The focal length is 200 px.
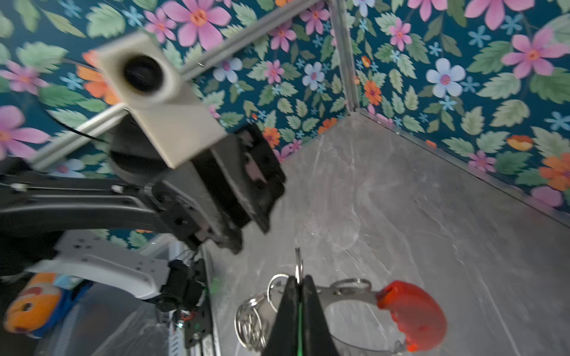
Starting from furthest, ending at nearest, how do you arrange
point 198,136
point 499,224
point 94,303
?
point 94,303, point 499,224, point 198,136

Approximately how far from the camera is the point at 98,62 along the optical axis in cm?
11.0

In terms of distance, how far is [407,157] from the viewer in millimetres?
587

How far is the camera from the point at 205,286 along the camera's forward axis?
1.805 feet

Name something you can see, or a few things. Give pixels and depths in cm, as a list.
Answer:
- keys [298, 320]: 7.2 cm

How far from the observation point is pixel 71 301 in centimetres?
67.3

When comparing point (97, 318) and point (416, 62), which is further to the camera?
point (97, 318)

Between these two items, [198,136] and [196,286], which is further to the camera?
[196,286]

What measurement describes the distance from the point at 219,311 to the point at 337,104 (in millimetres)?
771

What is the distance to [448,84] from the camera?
0.469 meters

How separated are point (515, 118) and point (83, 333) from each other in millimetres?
1213

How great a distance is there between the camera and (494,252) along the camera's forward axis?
0.387 meters

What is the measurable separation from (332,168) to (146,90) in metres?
0.574

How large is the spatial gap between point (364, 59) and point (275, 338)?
2.493 feet

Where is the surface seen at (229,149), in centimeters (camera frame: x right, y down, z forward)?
(-5.2, -1.6, 15.2)

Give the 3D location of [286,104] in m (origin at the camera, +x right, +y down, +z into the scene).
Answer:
(-0.044, -0.232, 0.738)

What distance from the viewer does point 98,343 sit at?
55.6cm

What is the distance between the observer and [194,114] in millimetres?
150
